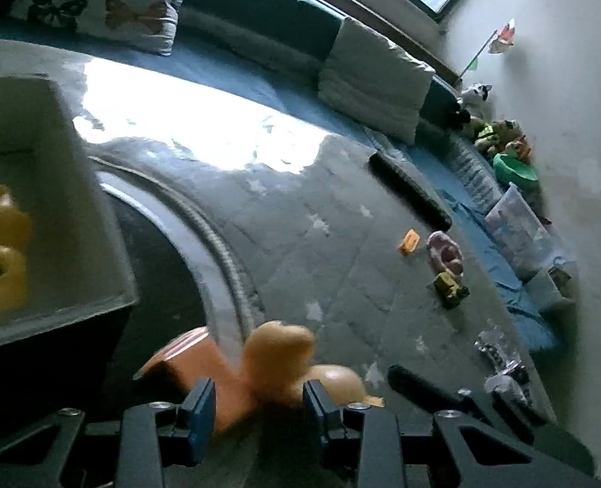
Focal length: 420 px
Q: Is the white box at column 91, row 208 more than 0.083 metres from where the picture was taken? Write 1 for yes and 0 for no. If it isn't there, say "None".
A: 1
Q: What distance is the spot at pixel column 433, row 58 from the camera at, in m? Round it.
A: Close to 2.34 metres.
Q: Tell me how far into the scene the spot at pixel column 539, row 486 sits, measured from the camera. (Unit: m) Round it.
A: Roughly 0.06 metres from the viewpoint.
Q: The small yellow vehicle — depth, in m? Round it. If it isn't there, say "None".
A: The camera is 0.48 metres from the small yellow vehicle.
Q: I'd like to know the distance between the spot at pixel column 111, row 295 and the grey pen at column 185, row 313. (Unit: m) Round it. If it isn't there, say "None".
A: None
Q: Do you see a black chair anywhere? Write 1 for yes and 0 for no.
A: 0
Q: Given the spot at pixel column 374, row 271 and the pink toy, return the one closer to the camera. If it isn't there, say "None".
A: The spot at pixel column 374, row 271 sits closer.
